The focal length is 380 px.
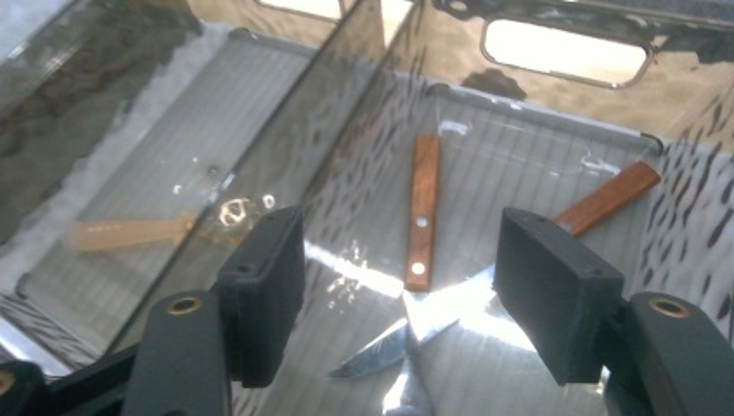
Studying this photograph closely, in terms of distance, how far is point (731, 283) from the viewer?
123 mm

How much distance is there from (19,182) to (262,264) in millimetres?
244

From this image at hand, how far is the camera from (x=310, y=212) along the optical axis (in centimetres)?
16.5

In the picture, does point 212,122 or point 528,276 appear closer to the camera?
point 528,276

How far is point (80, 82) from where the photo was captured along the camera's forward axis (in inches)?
9.39

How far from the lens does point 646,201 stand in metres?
0.21

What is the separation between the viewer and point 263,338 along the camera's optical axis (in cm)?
7.1

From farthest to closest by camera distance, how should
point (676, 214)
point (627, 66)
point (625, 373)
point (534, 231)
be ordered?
point (627, 66) > point (676, 214) > point (534, 231) > point (625, 373)

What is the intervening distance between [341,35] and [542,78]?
122 mm

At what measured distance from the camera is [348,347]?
19.9 cm

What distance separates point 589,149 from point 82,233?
318 mm

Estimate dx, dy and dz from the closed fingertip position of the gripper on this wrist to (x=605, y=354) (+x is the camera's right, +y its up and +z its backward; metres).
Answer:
(0.035, -0.020, 0.043)

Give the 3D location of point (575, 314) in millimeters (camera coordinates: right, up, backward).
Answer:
(39, -20, -70)

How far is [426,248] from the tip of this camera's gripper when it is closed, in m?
0.09

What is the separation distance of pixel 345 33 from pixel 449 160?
0.321 feet

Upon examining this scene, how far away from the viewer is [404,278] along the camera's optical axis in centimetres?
21.1

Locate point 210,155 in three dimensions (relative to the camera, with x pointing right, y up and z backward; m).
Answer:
(-0.112, 0.038, -0.269)

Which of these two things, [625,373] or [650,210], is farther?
[650,210]

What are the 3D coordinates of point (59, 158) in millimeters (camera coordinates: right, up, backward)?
(-198, 32, -241)

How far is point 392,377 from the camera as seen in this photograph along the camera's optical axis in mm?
189

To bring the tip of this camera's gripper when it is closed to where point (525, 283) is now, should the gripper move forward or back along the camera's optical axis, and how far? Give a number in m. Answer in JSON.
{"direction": "back", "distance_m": 0.024}

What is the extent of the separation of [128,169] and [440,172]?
0.22 metres

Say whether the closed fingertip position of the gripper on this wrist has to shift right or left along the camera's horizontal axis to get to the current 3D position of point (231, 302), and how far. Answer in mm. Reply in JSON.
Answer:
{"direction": "left", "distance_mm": 34}

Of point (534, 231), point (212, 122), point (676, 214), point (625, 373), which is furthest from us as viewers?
point (212, 122)

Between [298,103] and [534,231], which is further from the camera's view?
[298,103]

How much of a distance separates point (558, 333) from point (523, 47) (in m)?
0.19

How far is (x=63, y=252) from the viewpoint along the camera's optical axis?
0.818 ft
